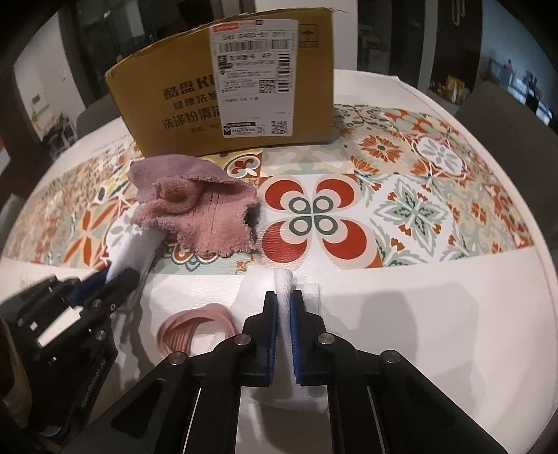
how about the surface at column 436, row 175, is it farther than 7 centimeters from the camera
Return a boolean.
true
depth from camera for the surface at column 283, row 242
Depth: 15.3 centimeters.
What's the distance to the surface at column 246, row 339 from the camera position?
7.9 centimeters, roughly.
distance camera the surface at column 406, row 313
Around 11.6 centimeters.
